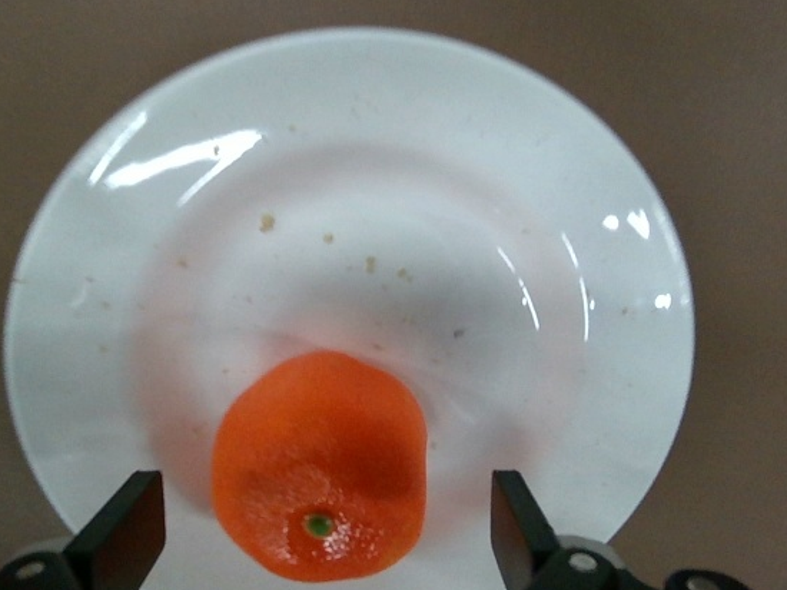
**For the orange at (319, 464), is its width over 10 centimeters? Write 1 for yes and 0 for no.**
0

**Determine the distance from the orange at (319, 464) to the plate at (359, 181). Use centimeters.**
8.6 centimeters

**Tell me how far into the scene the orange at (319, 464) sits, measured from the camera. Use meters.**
0.154 meters

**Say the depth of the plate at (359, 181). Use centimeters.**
17.6 centimeters

